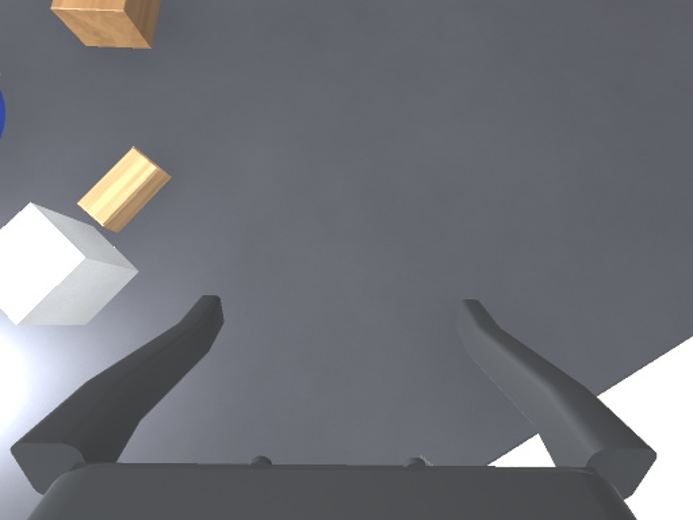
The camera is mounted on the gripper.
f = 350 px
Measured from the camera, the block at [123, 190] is 156 mm away.
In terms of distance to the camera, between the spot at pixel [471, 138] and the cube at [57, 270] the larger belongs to the spot at pixel [471, 138].
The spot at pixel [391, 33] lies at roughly 181 mm from the camera.
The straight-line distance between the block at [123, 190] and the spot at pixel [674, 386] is 1146 mm.
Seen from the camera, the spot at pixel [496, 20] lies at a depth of 181 mm.
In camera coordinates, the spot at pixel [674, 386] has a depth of 817 mm.
